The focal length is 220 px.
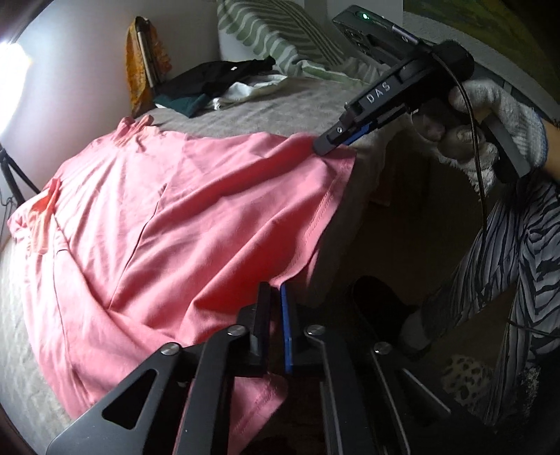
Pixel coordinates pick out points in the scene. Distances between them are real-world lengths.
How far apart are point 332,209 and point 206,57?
30.82 inches

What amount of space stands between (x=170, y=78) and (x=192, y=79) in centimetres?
18.1

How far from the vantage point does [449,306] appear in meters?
0.230

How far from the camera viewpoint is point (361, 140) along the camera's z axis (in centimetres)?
25.5

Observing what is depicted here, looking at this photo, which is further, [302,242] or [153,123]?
[153,123]

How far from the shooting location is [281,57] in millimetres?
541

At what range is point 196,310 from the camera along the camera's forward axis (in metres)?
0.111

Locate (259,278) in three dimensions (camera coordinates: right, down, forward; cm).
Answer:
(-1.0, 2.7, 12.8)

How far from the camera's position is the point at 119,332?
98 mm

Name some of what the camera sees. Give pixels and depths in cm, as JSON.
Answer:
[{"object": "pink cotton T-shirt", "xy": [182, 217], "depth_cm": 16.8}]

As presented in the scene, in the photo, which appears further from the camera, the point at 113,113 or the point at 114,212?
the point at 113,113

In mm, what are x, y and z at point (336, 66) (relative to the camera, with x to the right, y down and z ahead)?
(275, -749, 726)

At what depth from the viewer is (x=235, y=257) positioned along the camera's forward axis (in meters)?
0.128

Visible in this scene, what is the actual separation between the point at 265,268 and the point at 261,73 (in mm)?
482

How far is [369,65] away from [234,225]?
1119 mm

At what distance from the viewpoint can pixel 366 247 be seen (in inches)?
24.15

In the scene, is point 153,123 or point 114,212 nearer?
point 114,212

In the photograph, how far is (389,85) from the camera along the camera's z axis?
0.119 m
